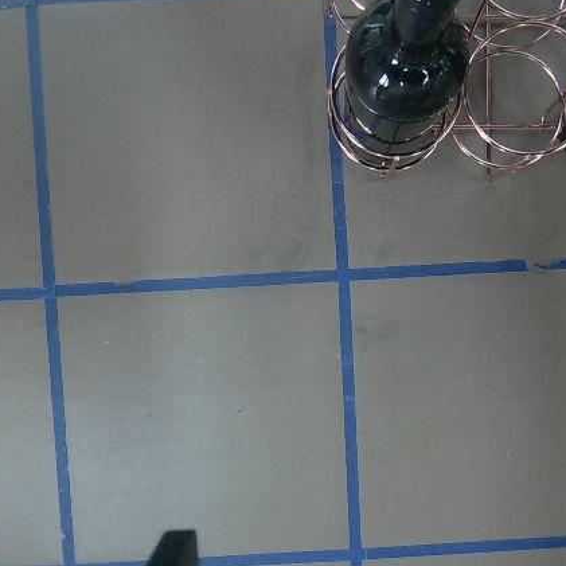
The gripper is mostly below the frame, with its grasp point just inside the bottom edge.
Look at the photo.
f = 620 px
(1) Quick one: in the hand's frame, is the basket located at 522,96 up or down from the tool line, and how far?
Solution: Up: 0.201 metres.
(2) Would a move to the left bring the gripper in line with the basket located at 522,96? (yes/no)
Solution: No.
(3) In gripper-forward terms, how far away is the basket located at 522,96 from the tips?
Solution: 0.372 metres.
